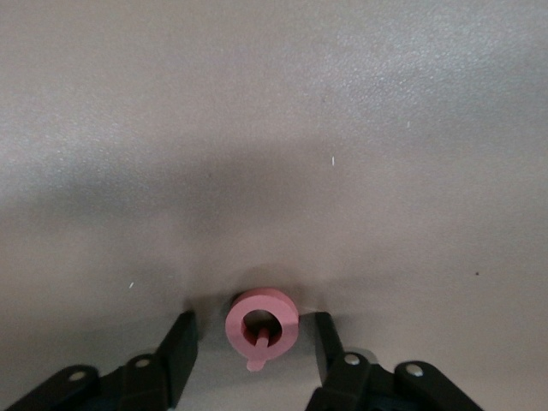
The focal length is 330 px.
Operator: depth of the surface at (386, 219)
(Unit: meters)
Robot: 0.14
Operator: Which has the larger distance to the camera, the surface at (134, 318) or the surface at (278, 113)?
Robot: surface at (134, 318)
Operator: What is the depth value of the surface at (535, 116)? (Unit: meters)
Robot: 0.13
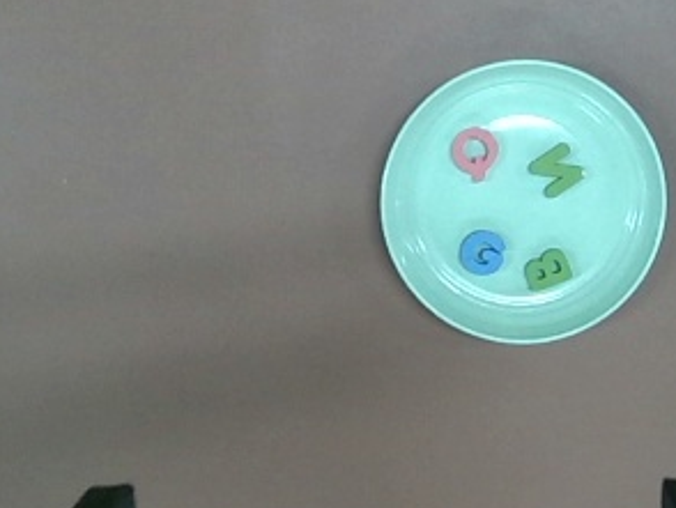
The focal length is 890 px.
Operator: depth of the surface at (463, 350)
(Unit: meters)
Robot: 0.65
Operator: What is the depth value of the surface at (118, 175)? (Unit: meters)
Robot: 0.66
